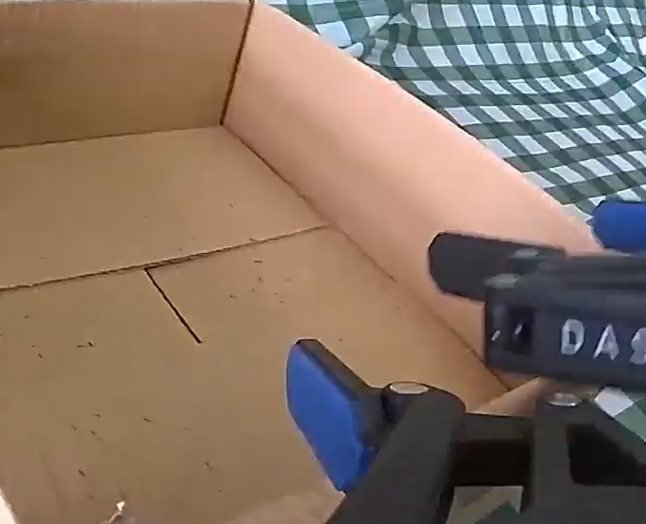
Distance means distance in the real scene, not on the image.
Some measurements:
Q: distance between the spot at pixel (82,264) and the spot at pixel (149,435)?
11.2 cm

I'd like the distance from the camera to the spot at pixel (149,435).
30.0 cm

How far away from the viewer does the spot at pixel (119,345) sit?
33.3 cm

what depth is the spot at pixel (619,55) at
105.0 cm

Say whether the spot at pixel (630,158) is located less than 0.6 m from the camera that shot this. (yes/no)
No

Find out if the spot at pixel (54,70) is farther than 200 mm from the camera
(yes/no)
Yes

